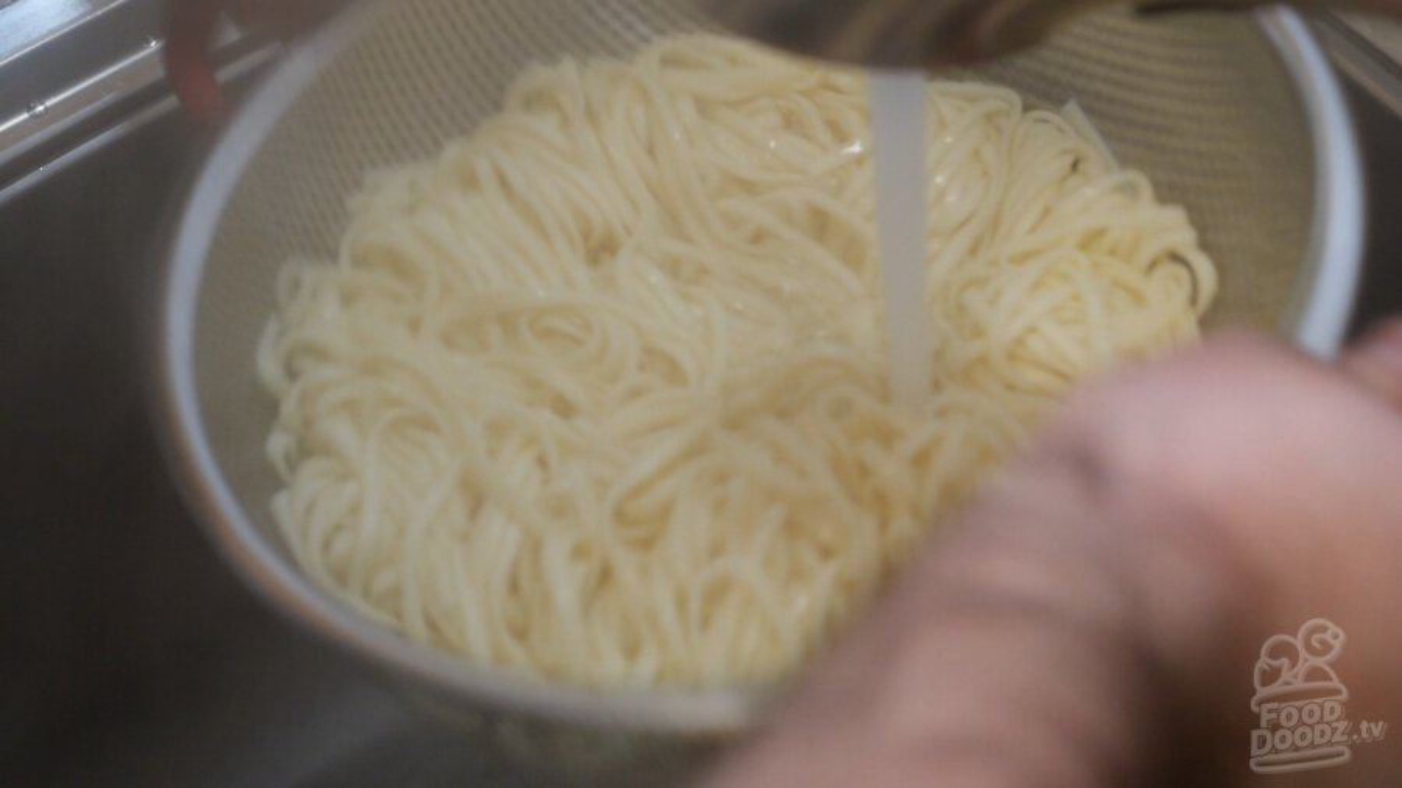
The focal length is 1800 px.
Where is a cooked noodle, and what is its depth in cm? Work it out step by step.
Position in the image: (687, 357)
Opposite edges: (274, 505), (1178, 209)
Size in pixels = √((1178 − 274)² + (505 − 209)²) = 951 px
Physical size ≈ 18.0 cm
Depth = focal length × physical size / size in pixels = 1800 × 18.0 / 951 = 34.1 cm
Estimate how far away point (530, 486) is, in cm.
32.8
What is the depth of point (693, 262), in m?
0.359
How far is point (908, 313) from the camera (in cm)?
31.5
